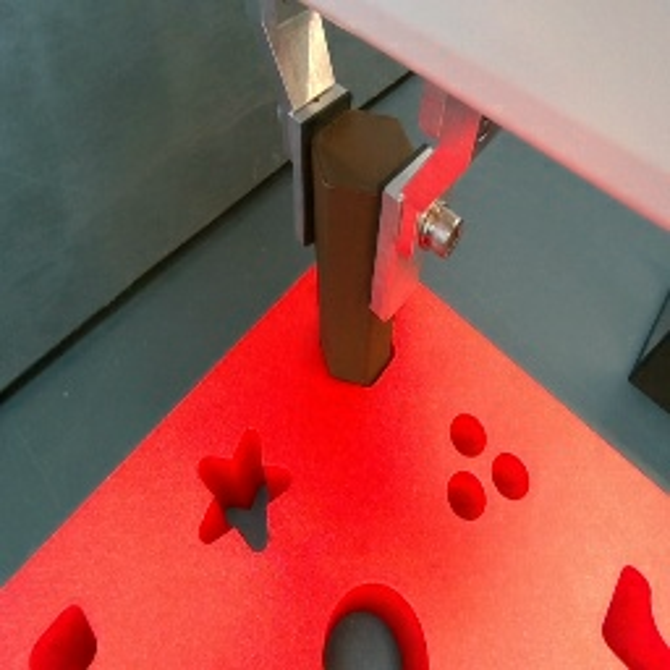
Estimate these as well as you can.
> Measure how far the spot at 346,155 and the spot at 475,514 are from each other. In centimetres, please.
They're about 12 cm apart.
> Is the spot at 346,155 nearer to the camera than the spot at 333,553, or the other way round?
The spot at 346,155 is closest.
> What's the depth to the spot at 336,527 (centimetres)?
Roughly 15 cm from the viewpoint.
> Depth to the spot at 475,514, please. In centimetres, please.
The depth is 16 cm.
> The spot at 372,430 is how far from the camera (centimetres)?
Roughly 17 cm.
